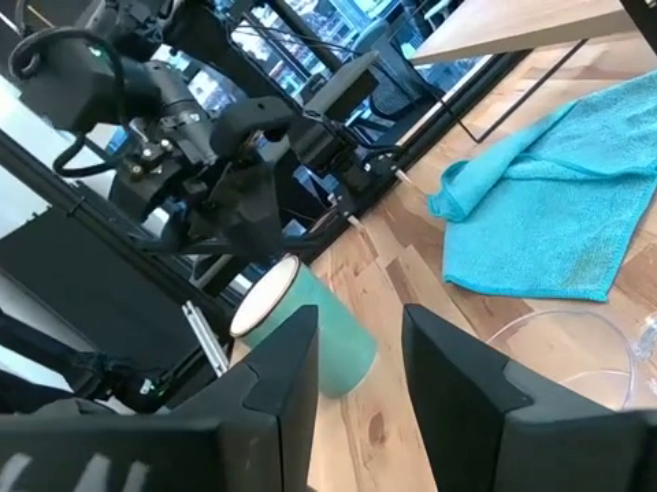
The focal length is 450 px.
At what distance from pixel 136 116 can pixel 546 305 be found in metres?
0.342

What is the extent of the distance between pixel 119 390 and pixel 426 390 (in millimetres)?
869

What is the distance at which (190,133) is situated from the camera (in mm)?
343

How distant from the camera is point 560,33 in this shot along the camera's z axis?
259 millimetres

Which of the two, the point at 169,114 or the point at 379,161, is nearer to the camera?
the point at 169,114

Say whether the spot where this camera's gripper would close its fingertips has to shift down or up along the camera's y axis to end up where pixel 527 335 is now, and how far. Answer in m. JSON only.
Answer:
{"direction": "down", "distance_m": 0.046}

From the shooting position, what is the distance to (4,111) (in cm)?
269.2

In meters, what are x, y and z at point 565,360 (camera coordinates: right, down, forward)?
(0.152, 0.073, 0.282)

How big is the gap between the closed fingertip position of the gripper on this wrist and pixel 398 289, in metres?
0.399

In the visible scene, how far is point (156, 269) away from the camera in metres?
0.764

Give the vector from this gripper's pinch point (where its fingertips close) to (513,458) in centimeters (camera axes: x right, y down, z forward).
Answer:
(1.5, 0.9, -5.2)

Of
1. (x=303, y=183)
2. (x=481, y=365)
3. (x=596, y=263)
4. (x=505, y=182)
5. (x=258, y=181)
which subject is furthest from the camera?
(x=303, y=183)

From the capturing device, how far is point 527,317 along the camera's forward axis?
0.330 m

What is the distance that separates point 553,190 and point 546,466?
0.402 meters

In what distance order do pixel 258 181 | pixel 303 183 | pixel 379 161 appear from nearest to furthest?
pixel 258 181 < pixel 379 161 < pixel 303 183

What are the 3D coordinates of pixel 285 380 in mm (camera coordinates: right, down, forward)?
(-6, 20, 66)

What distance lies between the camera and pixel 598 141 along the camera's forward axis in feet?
1.312

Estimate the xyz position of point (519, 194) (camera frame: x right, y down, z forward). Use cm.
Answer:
(18.8, -5.1, 43.5)

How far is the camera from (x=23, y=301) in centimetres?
237.6

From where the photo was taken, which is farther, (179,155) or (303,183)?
(303,183)

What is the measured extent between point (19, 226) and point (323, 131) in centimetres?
259.2

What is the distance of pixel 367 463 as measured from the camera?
1.137 ft

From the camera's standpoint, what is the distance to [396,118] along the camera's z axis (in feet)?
8.132

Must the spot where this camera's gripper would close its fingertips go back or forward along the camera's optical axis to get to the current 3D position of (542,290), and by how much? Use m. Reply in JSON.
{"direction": "forward", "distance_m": 0.227}

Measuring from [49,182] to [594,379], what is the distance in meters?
0.760

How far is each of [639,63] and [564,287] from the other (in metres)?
0.294

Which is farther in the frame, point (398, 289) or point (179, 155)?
point (398, 289)
